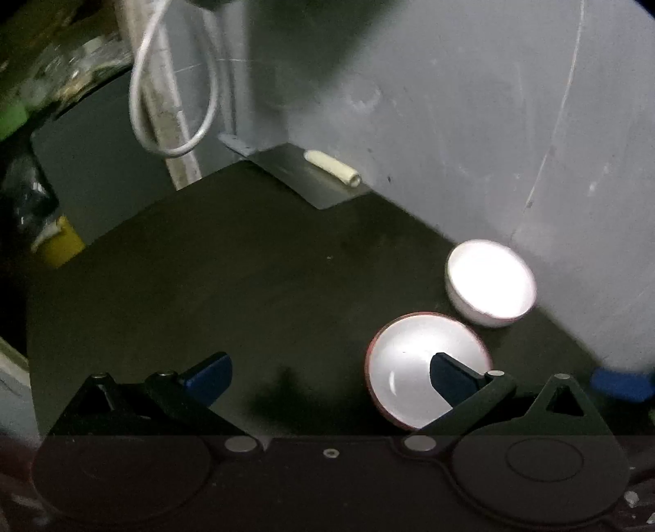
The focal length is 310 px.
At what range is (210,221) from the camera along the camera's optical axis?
34.3cm

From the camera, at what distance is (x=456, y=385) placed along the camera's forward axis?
11.6cm

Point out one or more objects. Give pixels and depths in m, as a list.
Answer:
- desk (204, 286): 0.280 m
- wall (450, 122): 0.240 m

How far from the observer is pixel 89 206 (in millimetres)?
776

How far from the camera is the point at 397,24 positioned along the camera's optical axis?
0.206 meters

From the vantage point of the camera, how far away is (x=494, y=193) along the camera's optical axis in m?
0.246

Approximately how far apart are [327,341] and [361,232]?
13.4cm

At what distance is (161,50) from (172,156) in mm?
239

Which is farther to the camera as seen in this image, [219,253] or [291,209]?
[291,209]

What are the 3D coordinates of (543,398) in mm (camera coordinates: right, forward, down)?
(65, 73, 36)

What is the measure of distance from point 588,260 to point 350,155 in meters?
0.302

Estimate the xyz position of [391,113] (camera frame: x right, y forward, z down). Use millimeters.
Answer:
(64, 283, -177)

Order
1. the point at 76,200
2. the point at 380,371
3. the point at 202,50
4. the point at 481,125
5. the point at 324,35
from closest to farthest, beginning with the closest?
the point at 380,371
the point at 481,125
the point at 324,35
the point at 202,50
the point at 76,200

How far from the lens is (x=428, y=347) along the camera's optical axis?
20.3 cm

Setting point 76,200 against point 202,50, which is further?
point 76,200

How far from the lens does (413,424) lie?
0.162 meters

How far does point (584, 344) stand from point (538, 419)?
259mm

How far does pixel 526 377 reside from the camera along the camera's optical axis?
0.212 m
